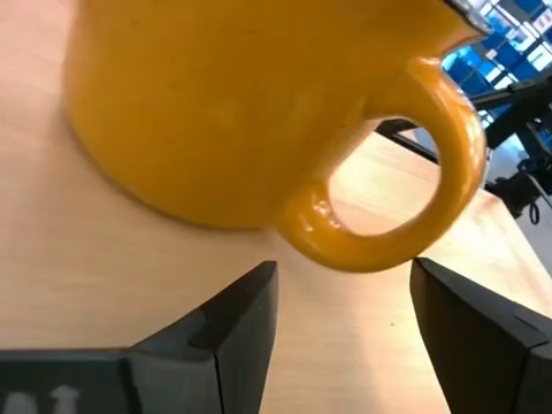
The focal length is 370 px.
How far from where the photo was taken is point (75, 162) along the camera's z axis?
0.116 m

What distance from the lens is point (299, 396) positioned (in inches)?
4.17

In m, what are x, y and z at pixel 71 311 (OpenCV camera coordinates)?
(-0.047, 0.024, 0.090)

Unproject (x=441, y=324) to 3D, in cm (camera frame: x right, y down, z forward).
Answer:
(3.8, 2.7, 8.3)

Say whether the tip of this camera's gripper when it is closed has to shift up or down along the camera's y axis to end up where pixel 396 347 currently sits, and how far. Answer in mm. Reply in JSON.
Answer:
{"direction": "down", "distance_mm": 34}

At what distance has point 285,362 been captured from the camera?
0.111 meters

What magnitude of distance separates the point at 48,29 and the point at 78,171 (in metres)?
0.070

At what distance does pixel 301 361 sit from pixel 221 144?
0.069 m

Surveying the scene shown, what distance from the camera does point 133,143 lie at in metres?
0.103

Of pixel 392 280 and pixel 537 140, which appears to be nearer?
pixel 392 280

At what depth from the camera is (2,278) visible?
0.087 metres

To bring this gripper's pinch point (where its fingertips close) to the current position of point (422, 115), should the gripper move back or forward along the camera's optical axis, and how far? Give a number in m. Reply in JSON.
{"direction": "back", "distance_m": 0.024}

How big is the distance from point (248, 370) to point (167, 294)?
3.9 centimetres

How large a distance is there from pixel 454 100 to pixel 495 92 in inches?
22.91

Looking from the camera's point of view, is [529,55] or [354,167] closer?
[354,167]

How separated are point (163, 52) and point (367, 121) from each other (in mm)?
51

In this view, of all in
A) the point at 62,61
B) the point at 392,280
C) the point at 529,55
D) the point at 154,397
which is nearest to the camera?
the point at 154,397

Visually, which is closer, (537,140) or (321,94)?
(321,94)

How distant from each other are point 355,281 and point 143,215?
85 mm

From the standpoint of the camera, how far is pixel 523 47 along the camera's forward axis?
3.756 metres

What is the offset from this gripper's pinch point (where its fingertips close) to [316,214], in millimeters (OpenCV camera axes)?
(-7, -18, 4)

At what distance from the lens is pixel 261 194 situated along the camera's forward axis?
110 mm

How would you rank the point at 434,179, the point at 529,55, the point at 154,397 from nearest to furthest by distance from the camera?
the point at 154,397 < the point at 434,179 < the point at 529,55

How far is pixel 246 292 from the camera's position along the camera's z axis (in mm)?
83

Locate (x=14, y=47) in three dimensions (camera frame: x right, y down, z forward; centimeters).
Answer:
(-8.6, -5.3, 13.0)

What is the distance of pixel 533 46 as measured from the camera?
3.552 m

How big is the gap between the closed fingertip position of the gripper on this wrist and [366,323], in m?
0.041
